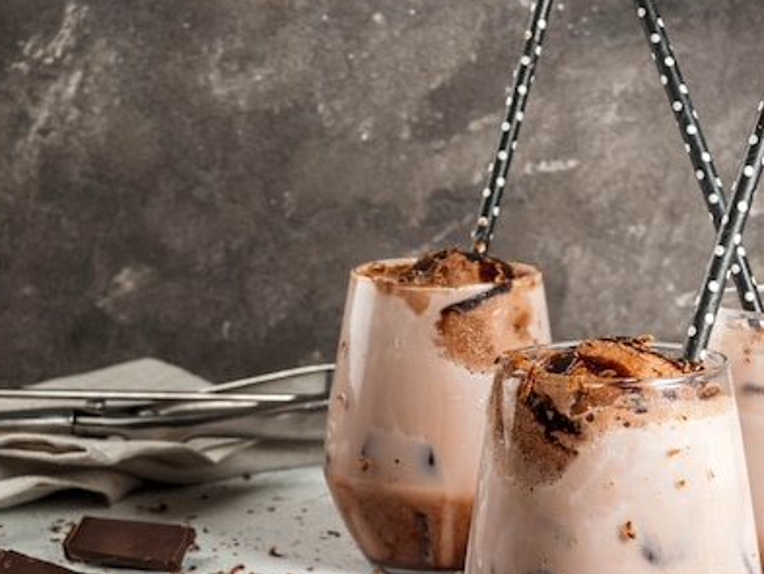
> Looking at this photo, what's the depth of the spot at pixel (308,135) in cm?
118.9
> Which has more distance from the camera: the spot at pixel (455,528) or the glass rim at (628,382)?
spot at pixel (455,528)
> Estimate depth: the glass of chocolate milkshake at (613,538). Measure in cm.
73.0
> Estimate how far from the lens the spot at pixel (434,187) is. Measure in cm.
118.7
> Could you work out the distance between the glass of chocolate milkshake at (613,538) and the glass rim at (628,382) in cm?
4.3
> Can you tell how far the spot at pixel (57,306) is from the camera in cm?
121.5
